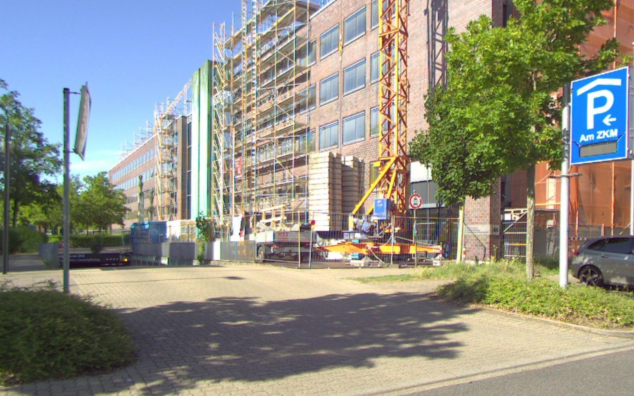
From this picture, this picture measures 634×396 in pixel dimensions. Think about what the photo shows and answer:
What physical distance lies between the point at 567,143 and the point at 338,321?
545 cm

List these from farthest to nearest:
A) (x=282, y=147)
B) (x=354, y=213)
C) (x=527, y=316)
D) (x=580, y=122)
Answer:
(x=282, y=147) > (x=354, y=213) > (x=580, y=122) > (x=527, y=316)

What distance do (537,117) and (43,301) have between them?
8.36 metres

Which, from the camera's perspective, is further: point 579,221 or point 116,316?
point 579,221

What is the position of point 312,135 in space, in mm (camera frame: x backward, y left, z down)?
(-35681, 331, -4245)

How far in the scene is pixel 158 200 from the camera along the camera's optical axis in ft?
220

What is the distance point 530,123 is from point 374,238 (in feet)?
41.3

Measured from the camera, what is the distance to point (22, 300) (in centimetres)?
547

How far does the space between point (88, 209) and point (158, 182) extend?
966cm

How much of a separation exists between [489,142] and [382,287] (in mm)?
4051

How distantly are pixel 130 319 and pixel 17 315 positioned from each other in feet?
8.08

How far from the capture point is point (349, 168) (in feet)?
81.7

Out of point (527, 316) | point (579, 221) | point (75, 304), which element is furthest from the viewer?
point (579, 221)

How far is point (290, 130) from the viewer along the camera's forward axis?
35615 mm

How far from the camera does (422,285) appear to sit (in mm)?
12331

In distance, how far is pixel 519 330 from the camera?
7.65 m

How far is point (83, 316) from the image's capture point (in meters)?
5.67

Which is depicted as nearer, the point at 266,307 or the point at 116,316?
the point at 116,316

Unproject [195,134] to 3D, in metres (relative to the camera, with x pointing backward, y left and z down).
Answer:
(-60.03, 14.62, -7.35)

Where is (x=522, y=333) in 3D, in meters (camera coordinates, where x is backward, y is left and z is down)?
(-7.43, -3.16, 2.01)

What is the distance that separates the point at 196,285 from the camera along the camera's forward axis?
36.6 ft

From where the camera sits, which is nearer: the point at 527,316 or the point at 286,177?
the point at 527,316

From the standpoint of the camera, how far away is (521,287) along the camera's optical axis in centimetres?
944
